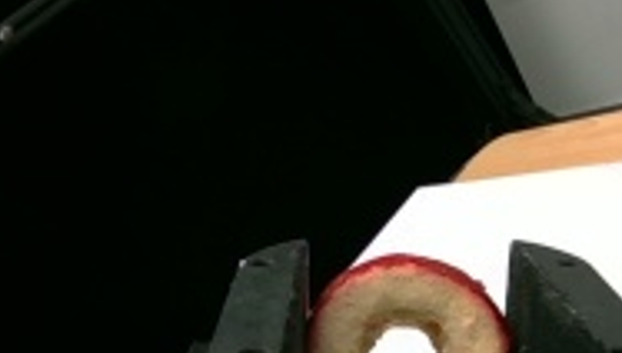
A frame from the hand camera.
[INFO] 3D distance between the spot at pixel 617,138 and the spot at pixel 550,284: 47.8 centimetres
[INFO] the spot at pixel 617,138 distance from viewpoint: 52.1 centimetres
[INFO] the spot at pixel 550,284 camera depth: 8.6 centimetres
